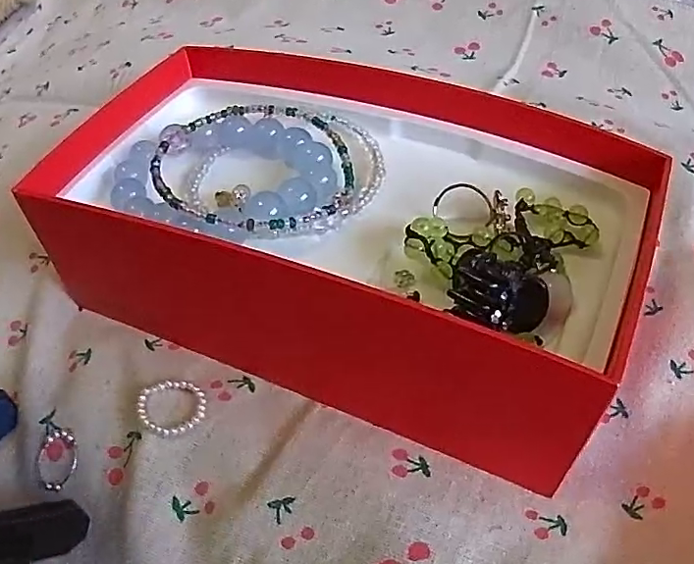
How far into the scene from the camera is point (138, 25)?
1.179 feet

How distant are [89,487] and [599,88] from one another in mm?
289

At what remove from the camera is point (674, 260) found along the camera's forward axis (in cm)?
20.3

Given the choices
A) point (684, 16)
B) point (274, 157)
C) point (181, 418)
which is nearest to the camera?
point (181, 418)

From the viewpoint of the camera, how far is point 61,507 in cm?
14.6

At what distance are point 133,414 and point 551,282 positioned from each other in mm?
126

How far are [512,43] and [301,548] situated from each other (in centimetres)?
28.0

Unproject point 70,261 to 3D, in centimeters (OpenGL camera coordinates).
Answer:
(-9.0, 1.1, -18.6)

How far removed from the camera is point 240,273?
0.145 meters

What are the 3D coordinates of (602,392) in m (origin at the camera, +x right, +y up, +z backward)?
(0.051, -0.020, -0.112)

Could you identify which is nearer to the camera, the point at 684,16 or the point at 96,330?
the point at 96,330

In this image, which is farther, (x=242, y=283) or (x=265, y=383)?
(x=265, y=383)

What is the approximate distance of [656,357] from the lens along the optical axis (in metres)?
0.178

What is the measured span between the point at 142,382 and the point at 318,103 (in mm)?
111

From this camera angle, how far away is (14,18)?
1.542 feet

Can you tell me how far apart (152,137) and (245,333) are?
0.294 feet

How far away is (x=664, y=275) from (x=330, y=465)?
5.46 inches

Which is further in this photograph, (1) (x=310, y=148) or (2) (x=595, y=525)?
(1) (x=310, y=148)

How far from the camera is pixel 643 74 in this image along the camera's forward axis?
0.933 feet

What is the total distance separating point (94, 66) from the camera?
31.3 cm

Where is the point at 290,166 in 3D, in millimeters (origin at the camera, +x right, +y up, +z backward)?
(-18, 38, -192)

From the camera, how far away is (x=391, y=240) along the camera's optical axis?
16.9 centimetres

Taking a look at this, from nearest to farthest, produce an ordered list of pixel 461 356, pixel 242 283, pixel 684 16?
pixel 461 356 → pixel 242 283 → pixel 684 16
